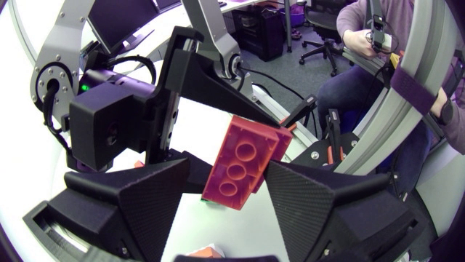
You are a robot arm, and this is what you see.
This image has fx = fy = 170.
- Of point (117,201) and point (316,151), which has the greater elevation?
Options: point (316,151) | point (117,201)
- point (117,201)
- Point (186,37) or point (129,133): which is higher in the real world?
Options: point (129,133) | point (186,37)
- point (186,37)
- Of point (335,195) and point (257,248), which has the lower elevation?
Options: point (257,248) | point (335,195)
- point (257,248)
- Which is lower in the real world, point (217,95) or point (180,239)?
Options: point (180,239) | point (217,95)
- point (180,239)
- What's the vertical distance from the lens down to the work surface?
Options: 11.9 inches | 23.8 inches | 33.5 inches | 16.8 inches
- 11.9 inches
